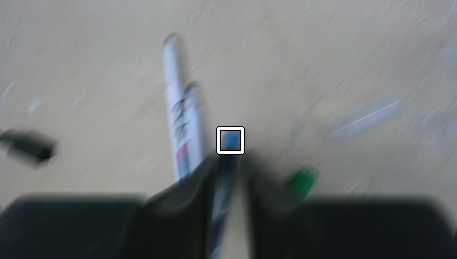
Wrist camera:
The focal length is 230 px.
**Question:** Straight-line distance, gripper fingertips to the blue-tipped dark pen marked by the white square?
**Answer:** 0.012 m

